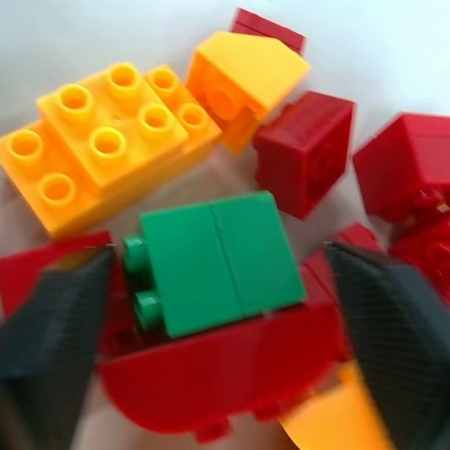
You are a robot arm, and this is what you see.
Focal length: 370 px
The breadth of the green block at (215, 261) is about 4.0 cm.
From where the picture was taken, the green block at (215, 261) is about 9.6 cm away.
